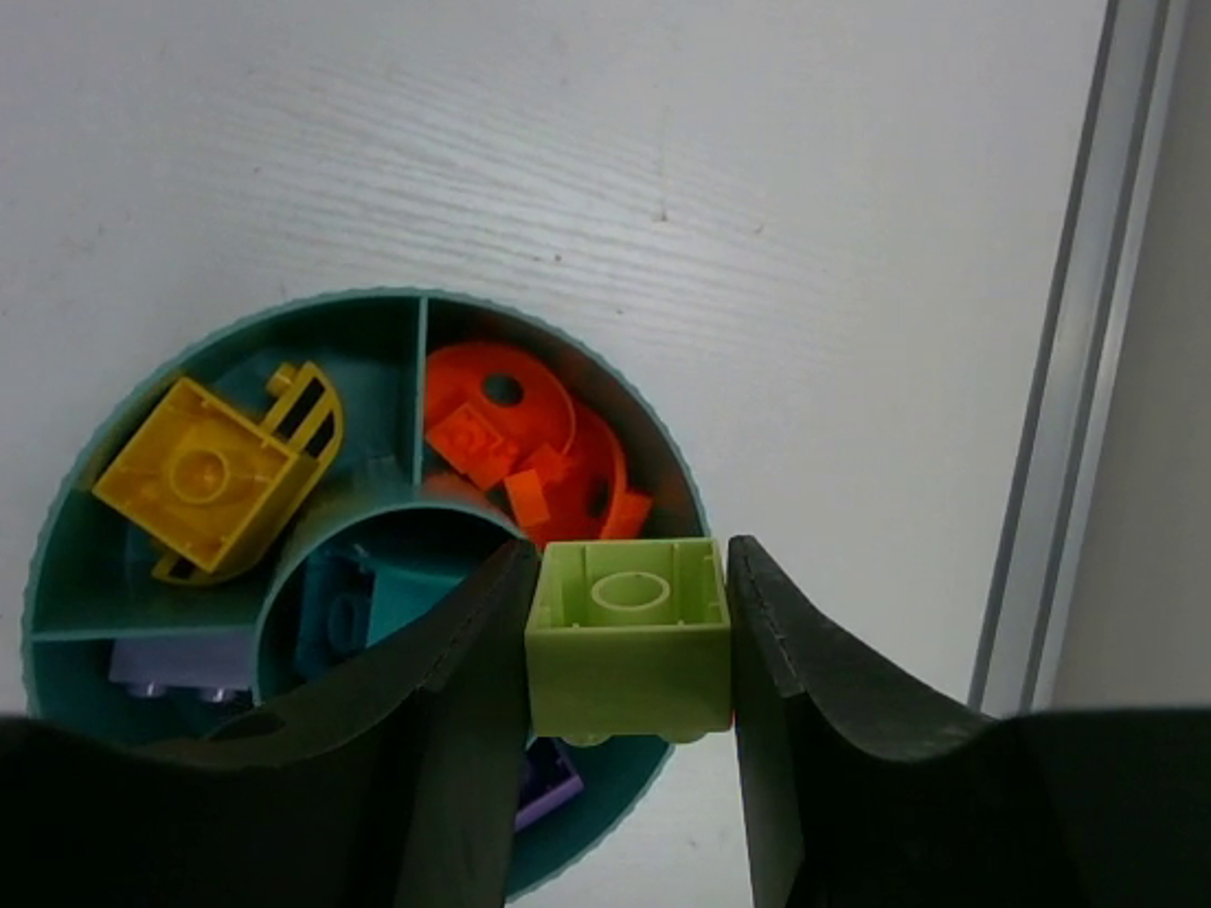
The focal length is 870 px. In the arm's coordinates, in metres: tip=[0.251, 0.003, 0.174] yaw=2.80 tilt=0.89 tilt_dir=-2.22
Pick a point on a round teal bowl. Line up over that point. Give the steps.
Round teal bowl: pixel (86, 553)
Spot straight below the gripper: (632, 555)
Error right in the image ≈ -0.100 m
Error up in the image ≈ -0.005 m
Image right, in the arm's axes = (cos(yaw), sin(yaw)) = (cos(2.80), sin(2.80)) = (-0.942, 0.335)
Image up, in the arm's axes = (-sin(yaw), cos(yaw)) = (-0.335, -0.942)
Move = error right × image right + error up × image up = -0.100 × (-0.942, 0.335) + (-0.005) × (-0.335, -0.942) = (0.096, -0.029) m
New position = tip + move = (0.251, 0.003) + (0.096, -0.029) = (0.347, -0.026) m
Distance to move = √(0.096² + (-0.029)²) = 0.100 m
Lined up to begin with (within 0.02 m)? 0.100 ≥ 0.02, so no
